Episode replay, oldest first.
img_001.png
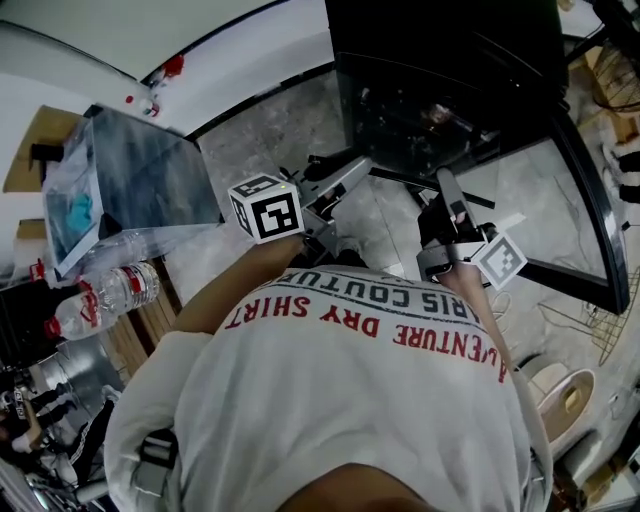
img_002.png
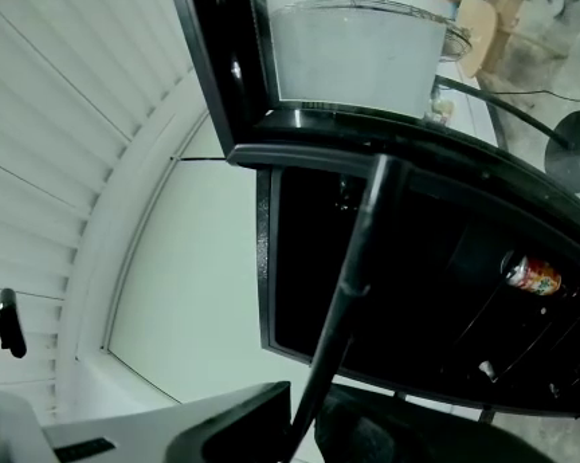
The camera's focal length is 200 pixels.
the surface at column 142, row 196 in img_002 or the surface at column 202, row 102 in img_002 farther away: surface at column 202, row 102 in img_002
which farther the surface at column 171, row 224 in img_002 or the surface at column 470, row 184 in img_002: surface at column 171, row 224 in img_002
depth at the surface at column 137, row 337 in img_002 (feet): 3.7
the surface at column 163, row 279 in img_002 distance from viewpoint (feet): 4.1
